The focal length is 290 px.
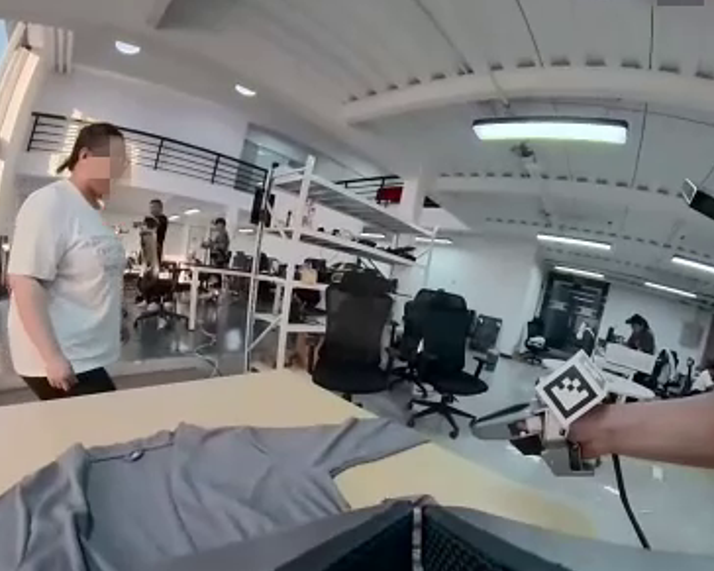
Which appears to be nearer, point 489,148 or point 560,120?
point 560,120

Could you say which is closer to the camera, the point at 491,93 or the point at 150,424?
the point at 150,424

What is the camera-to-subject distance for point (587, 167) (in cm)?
266.8

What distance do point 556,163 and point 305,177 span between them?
2676mm

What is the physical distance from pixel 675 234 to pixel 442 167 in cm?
352.4

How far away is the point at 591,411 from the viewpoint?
27.1 centimetres

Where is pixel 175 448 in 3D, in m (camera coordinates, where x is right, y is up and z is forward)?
(-0.338, -0.268, 0.447)

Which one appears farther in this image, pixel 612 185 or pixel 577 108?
pixel 612 185

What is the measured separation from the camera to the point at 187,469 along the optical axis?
397 millimetres

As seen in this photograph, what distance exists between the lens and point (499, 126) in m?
2.10

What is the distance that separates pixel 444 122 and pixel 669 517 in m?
3.94

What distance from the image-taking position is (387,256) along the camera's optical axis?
3113 millimetres

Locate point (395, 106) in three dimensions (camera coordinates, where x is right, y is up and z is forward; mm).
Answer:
(289, 1610, 2573)

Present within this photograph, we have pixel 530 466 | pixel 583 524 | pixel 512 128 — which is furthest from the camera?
pixel 512 128

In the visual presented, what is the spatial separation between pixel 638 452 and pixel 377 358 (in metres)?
2.02

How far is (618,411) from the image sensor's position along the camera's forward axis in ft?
0.82

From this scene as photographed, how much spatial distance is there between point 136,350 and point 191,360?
0.56 m

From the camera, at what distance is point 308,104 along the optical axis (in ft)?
9.19

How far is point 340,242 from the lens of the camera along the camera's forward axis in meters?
2.71

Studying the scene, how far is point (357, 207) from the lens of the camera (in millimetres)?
2995

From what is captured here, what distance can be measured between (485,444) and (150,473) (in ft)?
7.50

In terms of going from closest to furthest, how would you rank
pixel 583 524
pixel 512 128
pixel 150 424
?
1. pixel 583 524
2. pixel 150 424
3. pixel 512 128

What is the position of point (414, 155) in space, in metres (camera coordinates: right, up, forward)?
(0.703, 1.714, 3.837)
